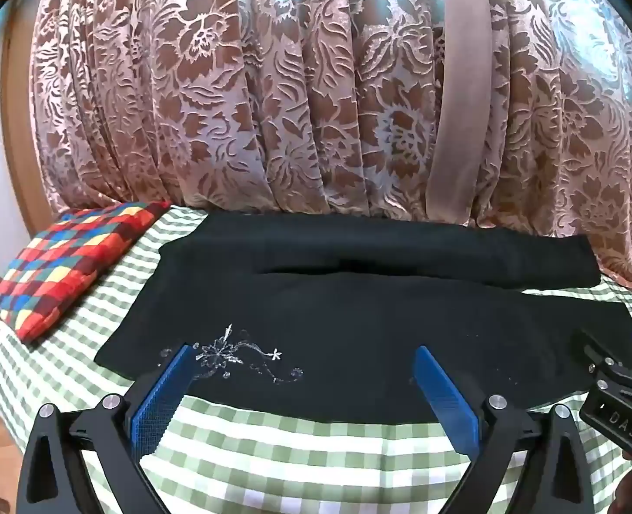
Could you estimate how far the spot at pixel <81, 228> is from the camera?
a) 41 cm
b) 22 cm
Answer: a)
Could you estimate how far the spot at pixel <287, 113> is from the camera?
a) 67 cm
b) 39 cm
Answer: b)
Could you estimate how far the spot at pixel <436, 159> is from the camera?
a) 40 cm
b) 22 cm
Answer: a)
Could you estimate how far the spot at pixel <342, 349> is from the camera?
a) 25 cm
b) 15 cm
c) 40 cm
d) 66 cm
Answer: a)
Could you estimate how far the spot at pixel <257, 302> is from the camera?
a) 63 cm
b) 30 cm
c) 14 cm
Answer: b)
